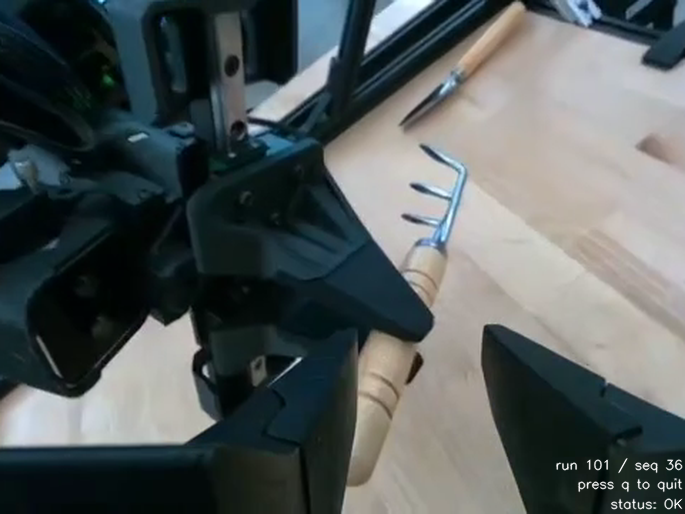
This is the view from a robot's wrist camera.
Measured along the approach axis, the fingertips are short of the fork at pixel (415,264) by 6.1 cm.
